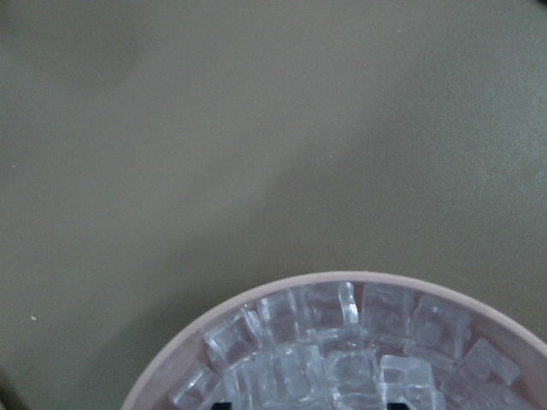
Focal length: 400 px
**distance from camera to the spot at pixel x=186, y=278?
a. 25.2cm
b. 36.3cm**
a

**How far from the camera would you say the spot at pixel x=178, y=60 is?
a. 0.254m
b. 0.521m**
a

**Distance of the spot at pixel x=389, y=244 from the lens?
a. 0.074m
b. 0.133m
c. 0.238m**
c

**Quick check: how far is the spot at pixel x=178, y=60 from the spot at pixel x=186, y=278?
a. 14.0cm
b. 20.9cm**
a

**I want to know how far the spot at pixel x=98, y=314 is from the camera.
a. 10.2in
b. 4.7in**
a

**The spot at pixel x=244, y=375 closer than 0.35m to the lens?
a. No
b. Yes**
b

